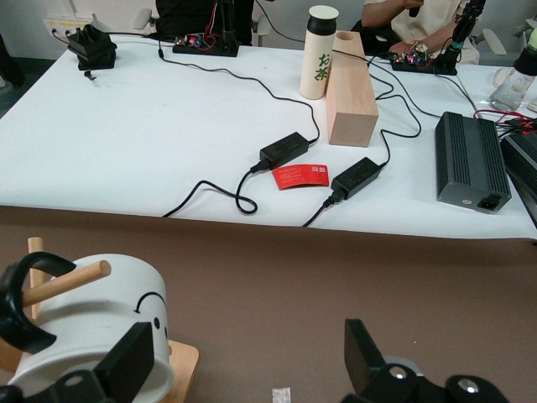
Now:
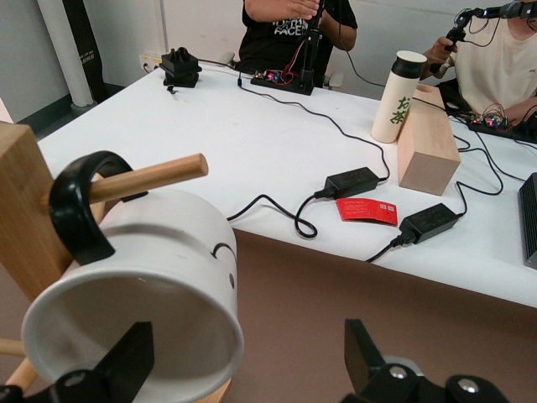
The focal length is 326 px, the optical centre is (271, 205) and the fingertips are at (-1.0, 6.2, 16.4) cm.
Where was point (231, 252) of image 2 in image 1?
[156, 296]
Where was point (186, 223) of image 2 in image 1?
[110, 291]
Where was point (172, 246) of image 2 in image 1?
[101, 318]
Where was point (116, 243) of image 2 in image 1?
[56, 329]
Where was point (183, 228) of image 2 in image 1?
[108, 297]
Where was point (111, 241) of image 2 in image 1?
[51, 328]
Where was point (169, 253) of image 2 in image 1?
[98, 327]
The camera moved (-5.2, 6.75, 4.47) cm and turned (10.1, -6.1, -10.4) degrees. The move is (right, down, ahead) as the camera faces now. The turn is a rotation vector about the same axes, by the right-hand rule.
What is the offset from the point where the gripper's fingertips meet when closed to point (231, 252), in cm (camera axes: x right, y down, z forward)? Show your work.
Same point in image 1: (156, 296)
Lens distortion: small
Without the rotation = (156, 296) rotated by (-10.1, 6.1, 10.4) degrees = (168, 337)
Parallax in y = 337 - 252 = 85 px
Pixels from centre = 337 - 205 = 132 px
Depth = (focal length · move down - pixels from centre · move ahead) / parallax = (326 · 6.75 - 132 · 4.47) / 85 = (2200.5 - 590.04) / 85 = 1610.46 / 85 = 18.9 cm
Right of the camera = (x - centre x) · depth / focal length = (231 - 271) · 18.9 / 326 = -2.3 cm
Down from the camera = (y - centre y) · depth / focal length = (252 - 205) · 18.9 / 326 = 2.7 cm
From the fingertips = (right, down, depth) - fingertips = (-2.3, 2.7, 18.9) - (-1.0, 6.2, 16.4) = (-1.3, -3.5, 2.5) cm
Between the fingers? no
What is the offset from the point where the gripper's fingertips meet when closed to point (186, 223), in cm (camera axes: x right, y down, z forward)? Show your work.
Same point in image 1: (110, 291)
Lens distortion: small
Without the rotation = (110, 291) rotated by (-10.1, 6.1, 10.4) degrees = (126, 321)
Parallax in y = 321 - 223 = 98 px
Pixels from centre = 321 - 205 = 116 px
Depth = (focal length · move down - pixels from centre · move ahead) / parallax = (326 · 6.75 - 116 · 4.47) / 98 = (2200.5 - 518.52) / 98 = 1681.98 / 98 = 17.2 cm
Right of the camera = (x - centre x) · depth / focal length = (186 - 271) · 17.2 / 326 = -4.5 cm
Down from the camera = (y - centre y) · depth / focal length = (223 - 205) · 17.2 / 326 = 0.9 cm
From the fingertips = (right, down, depth) - fingertips = (-4.5, 0.9, 17.2) - (-1.0, 6.2, 16.4) = (-3.5, -5.3, 0.8) cm
Between the fingers? no
